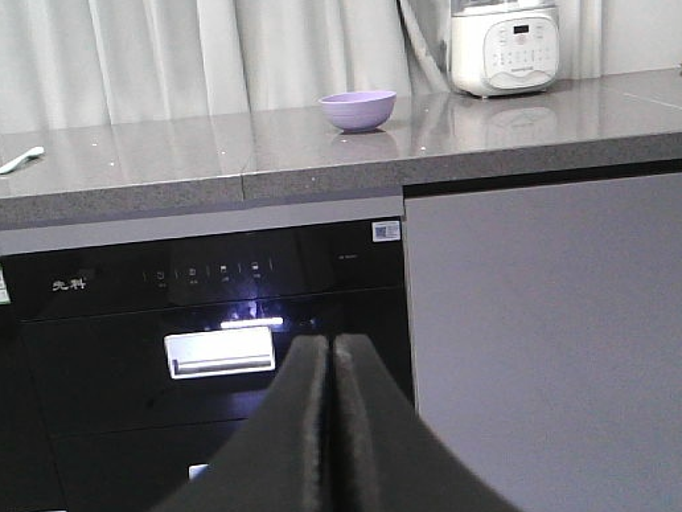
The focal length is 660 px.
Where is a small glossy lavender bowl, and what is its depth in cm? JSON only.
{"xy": [354, 111], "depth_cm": 110.9}
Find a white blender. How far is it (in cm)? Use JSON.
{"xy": [505, 19], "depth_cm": 129.9}
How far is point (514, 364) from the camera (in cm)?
105.0
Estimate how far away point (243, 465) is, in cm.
7.6
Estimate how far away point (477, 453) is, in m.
1.104
